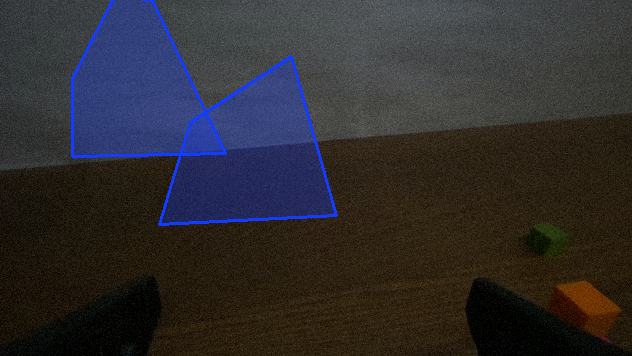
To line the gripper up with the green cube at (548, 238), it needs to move 25 cm right.
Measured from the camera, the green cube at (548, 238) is 36 cm away.
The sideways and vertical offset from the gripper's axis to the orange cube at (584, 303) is 18 cm right and 10 cm down.
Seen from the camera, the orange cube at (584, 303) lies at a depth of 22 cm.
